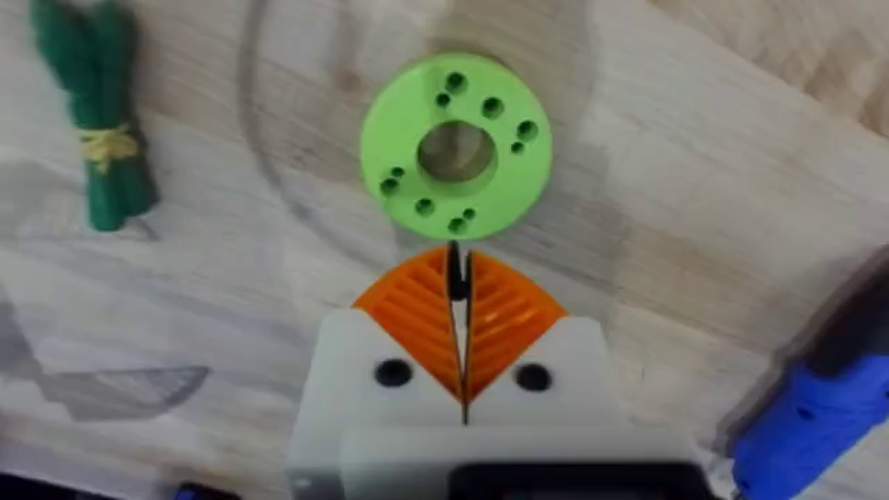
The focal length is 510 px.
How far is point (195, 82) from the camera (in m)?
0.23
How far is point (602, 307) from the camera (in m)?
0.30
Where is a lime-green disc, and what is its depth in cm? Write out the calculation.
Position in the image: (459, 88)
Opposite edges: (361, 145), (550, 145)
Size in the image = 550 − 361 = 189 px
Physical size ≈ 8.6 cm
Distance = focal length × physical size ÷ size in the image = 510 × 8.6 ÷ 189 = 23.2 cm
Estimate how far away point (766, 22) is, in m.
0.23
